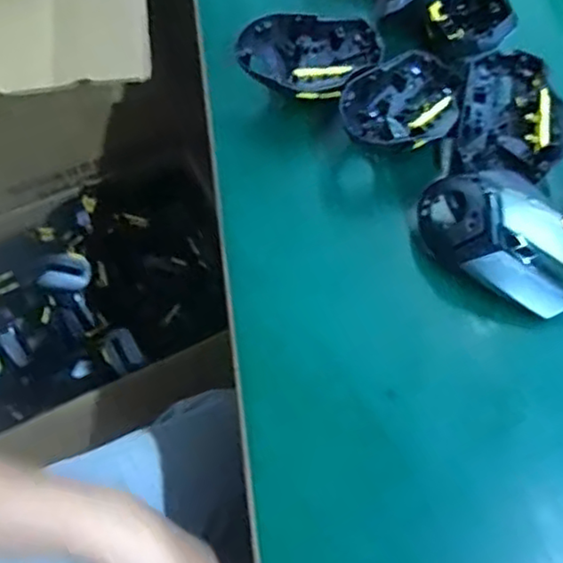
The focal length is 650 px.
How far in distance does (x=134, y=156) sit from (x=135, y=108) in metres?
0.083

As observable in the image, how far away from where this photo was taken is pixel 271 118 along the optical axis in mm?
511

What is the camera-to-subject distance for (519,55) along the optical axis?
18.49 inches

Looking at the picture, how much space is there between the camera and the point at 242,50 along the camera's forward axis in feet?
1.578

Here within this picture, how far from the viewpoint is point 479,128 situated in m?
0.477

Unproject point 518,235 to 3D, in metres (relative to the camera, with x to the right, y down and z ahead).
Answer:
(0.148, -0.029, 0.399)

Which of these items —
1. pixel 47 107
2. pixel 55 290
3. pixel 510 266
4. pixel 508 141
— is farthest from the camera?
pixel 55 290

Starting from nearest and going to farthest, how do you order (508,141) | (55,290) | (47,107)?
(508,141) < (47,107) < (55,290)

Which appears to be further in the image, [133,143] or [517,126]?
[133,143]

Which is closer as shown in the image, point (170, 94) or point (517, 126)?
point (517, 126)

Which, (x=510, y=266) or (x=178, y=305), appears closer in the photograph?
(x=510, y=266)

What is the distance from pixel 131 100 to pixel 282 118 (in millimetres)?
653

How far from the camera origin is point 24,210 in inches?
43.48

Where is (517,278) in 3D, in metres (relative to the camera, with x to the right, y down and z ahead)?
(0.148, -0.002, 0.403)

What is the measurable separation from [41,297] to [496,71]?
31.60 inches

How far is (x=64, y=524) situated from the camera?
1.249 ft

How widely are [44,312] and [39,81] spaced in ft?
1.485

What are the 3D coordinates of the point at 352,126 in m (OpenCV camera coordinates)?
(0.049, -0.105, 0.442)

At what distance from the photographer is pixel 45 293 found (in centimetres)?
104.1

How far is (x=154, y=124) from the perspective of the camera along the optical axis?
1118 millimetres

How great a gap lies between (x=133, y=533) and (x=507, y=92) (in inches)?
15.61

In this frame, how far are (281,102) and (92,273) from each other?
61.3cm

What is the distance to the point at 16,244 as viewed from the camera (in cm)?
109.4
